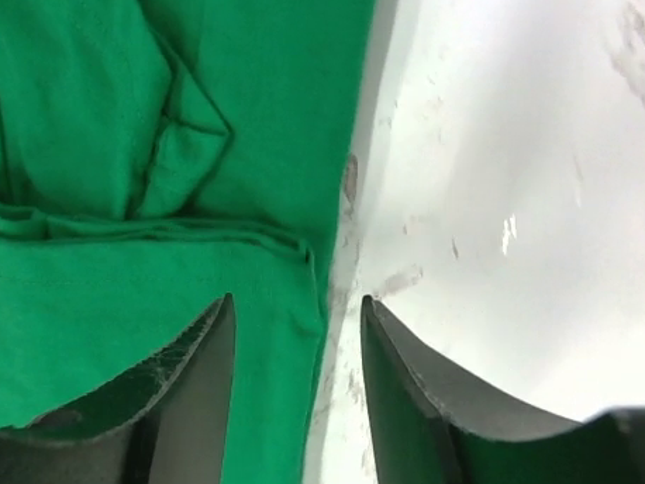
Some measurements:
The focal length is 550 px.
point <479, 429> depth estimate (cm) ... 6.6
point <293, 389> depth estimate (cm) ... 19.6
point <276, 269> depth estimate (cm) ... 18.2
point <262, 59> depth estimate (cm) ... 16.6
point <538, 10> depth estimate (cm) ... 15.2
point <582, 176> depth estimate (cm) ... 16.2
